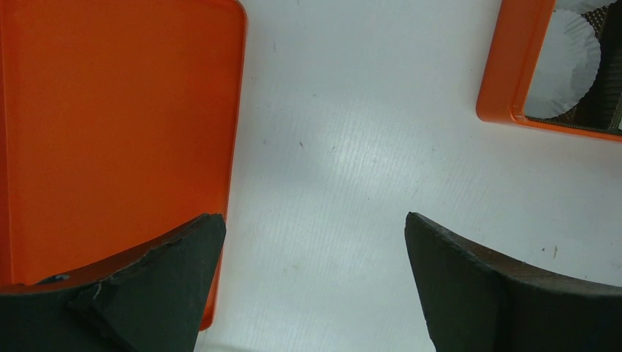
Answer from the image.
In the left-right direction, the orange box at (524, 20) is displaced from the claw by 17.5 cm right.
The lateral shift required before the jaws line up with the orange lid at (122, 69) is 16.6 cm left.
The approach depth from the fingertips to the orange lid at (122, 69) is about 16.4 cm.
